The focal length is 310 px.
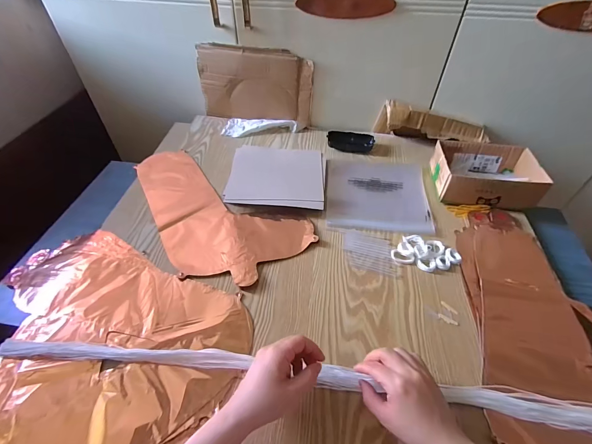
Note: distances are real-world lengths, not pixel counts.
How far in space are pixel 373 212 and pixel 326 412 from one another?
14.26 inches

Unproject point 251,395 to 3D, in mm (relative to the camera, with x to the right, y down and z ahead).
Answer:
(-45, 176, 318)

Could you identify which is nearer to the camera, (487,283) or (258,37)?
(487,283)

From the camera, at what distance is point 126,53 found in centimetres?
96.3

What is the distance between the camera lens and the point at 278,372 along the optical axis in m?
0.330

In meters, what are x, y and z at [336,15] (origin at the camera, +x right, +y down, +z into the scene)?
(0.083, -0.429, 0.638)

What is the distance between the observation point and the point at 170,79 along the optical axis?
1074mm

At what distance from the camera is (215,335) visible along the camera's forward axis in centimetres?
44.3

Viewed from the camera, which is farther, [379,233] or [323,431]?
[379,233]

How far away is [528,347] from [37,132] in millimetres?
1220

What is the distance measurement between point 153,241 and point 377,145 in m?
0.565

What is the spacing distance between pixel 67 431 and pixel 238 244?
0.323m

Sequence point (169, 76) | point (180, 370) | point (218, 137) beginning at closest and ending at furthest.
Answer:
1. point (180, 370)
2. point (218, 137)
3. point (169, 76)

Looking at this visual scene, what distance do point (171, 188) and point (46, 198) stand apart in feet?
1.728

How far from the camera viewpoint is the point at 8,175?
30.94 inches

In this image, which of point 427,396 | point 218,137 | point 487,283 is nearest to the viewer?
point 427,396

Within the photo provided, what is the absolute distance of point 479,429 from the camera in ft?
1.232

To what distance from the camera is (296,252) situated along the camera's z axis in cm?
54.7

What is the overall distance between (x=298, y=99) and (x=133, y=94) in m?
0.605

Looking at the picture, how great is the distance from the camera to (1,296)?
499 mm

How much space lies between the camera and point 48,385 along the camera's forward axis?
0.396 meters

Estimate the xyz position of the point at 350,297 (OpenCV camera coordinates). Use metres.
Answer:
(0.085, 0.117, 0.490)
